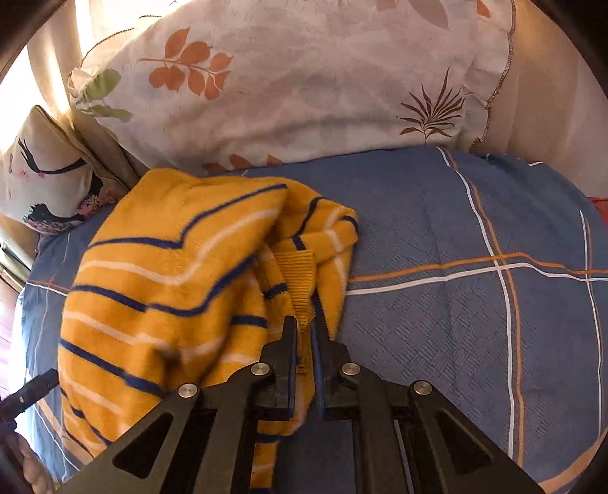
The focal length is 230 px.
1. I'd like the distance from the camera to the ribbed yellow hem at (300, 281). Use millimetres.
About 136 millimetres
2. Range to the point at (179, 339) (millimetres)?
About 91 millimetres
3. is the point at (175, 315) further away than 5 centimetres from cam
Yes
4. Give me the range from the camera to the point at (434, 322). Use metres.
About 0.125 metres
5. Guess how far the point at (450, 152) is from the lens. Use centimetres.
About 19.6 centimetres
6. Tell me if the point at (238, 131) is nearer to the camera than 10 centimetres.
No
